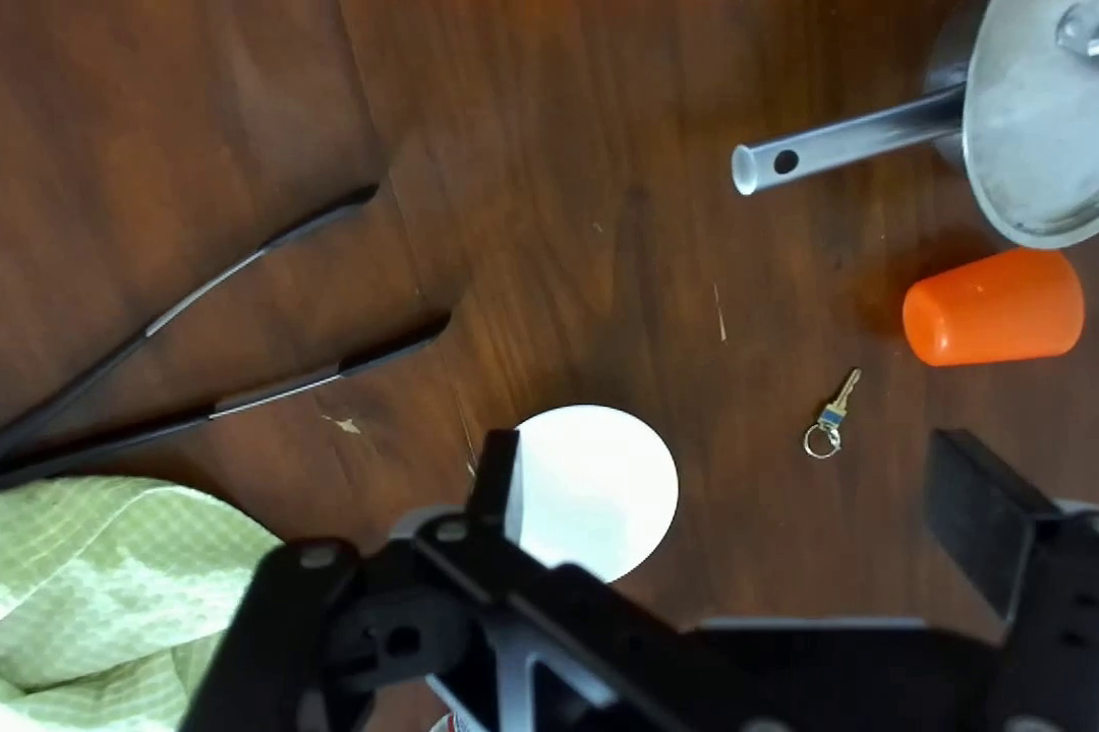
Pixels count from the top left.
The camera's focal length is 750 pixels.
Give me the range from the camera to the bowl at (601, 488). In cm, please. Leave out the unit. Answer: 50.9
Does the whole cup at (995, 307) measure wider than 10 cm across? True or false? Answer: false
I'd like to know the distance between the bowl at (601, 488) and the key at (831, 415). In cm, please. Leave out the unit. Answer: 17.4
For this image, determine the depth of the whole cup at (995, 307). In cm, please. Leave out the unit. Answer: 46.6
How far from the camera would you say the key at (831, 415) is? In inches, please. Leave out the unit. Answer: 21.1
